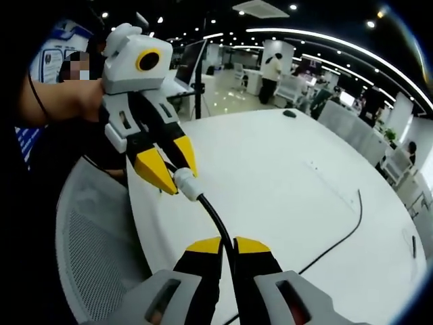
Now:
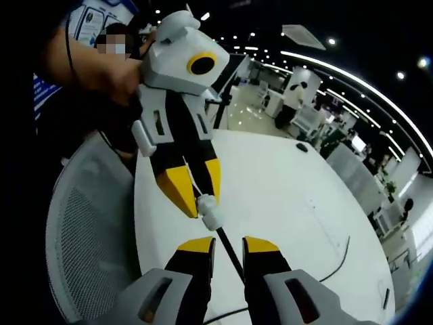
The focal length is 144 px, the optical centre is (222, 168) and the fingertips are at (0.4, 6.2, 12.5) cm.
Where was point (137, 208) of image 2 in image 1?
[136, 216]
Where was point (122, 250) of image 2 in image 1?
[132, 259]
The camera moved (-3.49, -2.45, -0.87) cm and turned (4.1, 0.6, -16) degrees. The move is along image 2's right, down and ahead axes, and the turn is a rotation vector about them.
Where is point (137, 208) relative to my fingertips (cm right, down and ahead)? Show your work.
Same point in image 1: (136, 216)
Lens distortion: too large to triangulate
Depth ≈ 28.5 cm
Right of the camera ≈ -20.2 cm
Down from the camera ≈ 9.5 cm
Offset = (right, down, depth) - fingertips = (-20.2, 9.5, 28.5) - (0.4, 6.2, 12.5) = (-20.6, 3.3, 16.0) cm
Between the fingers? no
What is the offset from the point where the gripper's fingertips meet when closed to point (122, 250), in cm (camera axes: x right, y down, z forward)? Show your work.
Same point in image 1: (132, 259)
Lens distortion: too large to triangulate
Depth ≈ 20.1 cm
Right of the camera ≈ -20.4 cm
Down from the camera ≈ 16.5 cm
Offset = (right, down, depth) - fingertips = (-20.4, 16.5, 20.1) - (0.4, 6.2, 12.5) = (-20.8, 10.3, 7.6) cm
Between the fingers? no
